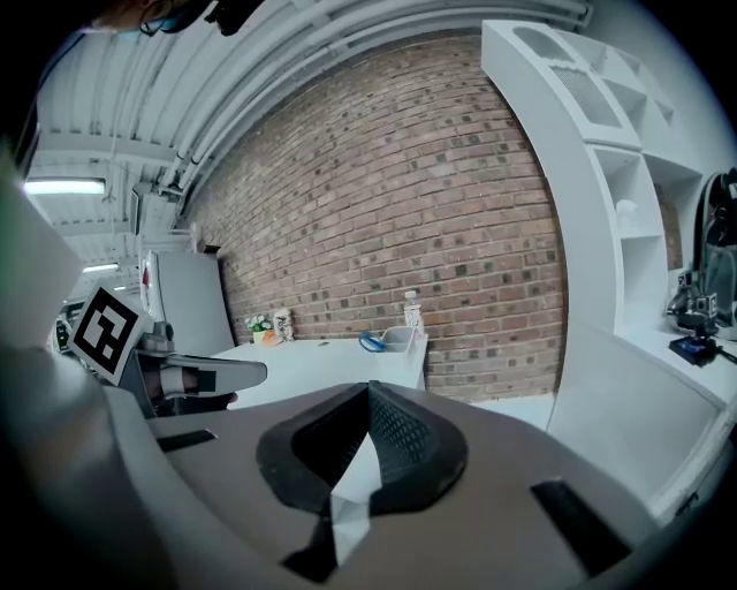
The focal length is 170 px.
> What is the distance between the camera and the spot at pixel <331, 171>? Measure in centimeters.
74.6 centimeters or so.
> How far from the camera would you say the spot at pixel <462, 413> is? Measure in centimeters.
That's 6.3 centimeters.
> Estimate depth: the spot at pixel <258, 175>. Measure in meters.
Roughly 0.940 meters.
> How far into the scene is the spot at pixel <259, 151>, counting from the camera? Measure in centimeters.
Depth: 91.6 centimeters.
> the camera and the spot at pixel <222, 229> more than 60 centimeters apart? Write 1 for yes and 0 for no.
1
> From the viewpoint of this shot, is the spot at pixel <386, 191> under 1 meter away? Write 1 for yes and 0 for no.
1
